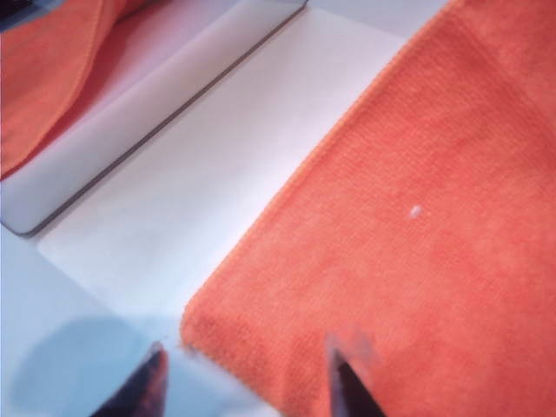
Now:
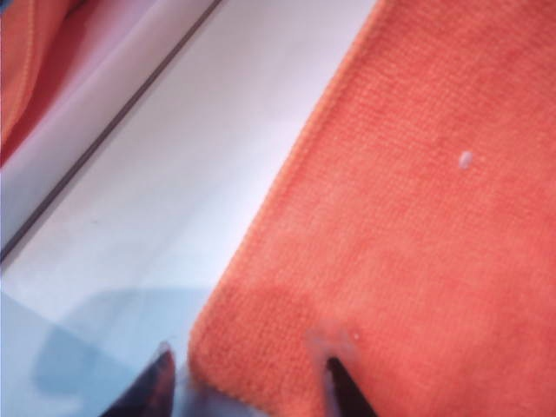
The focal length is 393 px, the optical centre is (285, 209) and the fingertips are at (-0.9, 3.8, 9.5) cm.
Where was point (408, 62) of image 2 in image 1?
[384, 133]
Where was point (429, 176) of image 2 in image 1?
[386, 219]
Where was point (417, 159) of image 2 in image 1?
[379, 205]
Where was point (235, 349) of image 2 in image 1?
[218, 325]
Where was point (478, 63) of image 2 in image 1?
[435, 143]
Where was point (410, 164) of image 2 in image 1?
[373, 208]
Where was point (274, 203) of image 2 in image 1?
[266, 219]
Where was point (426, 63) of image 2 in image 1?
[396, 136]
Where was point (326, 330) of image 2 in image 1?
[289, 322]
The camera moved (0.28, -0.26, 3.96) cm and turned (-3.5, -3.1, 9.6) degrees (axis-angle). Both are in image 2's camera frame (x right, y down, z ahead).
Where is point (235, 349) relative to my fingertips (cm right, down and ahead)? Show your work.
Same point in image 1: (218, 325)
Lens distortion: small
Corrected for the turn = (218, 325) rotated by (3.5, 3.1, -9.6) degrees = (258, 306)
Disparity in y = 306 - 349 = -43 px
Pixels from centre = 306 - 209 = 97 px
Depth = (focal length * move down - pixels from centre * move ahead) / disparity = (393 * (-0.26) - 97 * 3.96) / (-43) = (-102.18 - 384.12) / (-43) = -486.3 / (-43) = 11.3 cm
Right of the camera = (x - centre x) * depth / focal length = (235 - 285) * 11.3 / 393 = -1.4 cm
Down from the camera = (y - centre y) * depth / focal length = (349 - 209) * 11.3 / 393 = 4.0 cm
Offset = (right, down, depth) - fingertips = (-1.4, 4.0, 11.3) - (-0.9, 3.8, 9.5) = (-0.5, 0.2, 1.8) cm
Between the fingers? maybe
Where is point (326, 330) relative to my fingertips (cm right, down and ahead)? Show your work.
Same point in image 1: (289, 322)
Lens distortion: small
Corrected for the turn = (289, 322) rotated by (3.5, 3.1, -9.6) degrees = (327, 293)
Disparity in y = 293 - 330 = -37 px
Pixels from centre = 293 - 209 = 84 px
Depth = (focal length * move down - pixels from centre * move ahead) / disparity = (393 * (-0.26) - 84 * 3.96) / (-37) = (-102.18 - 332.64) / (-37) = -434.82 / (-37) = 11.8 cm
Right of the camera = (x - centre x) * depth / focal length = (326 - 285) * 11.8 / 393 = 1.2 cm
Down from the camera = (y - centre y) * depth / focal length = (330 - 209) * 11.8 / 393 = 3.6 cm
Offset = (right, down, depth) - fingertips = (1.2, 3.6, 11.8) - (-0.9, 3.8, 9.5) = (2.1, -0.2, 2.3) cm
Between the fingers? no
